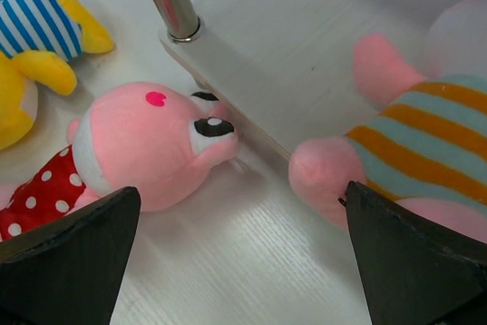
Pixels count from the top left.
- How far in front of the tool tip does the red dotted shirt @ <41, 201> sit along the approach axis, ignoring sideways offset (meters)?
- 0.039 meters
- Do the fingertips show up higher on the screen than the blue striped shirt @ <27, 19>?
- nope
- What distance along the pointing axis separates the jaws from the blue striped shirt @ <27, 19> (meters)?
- 0.200 meters
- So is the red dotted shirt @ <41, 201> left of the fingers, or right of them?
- left
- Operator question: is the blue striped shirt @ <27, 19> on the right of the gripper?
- nope
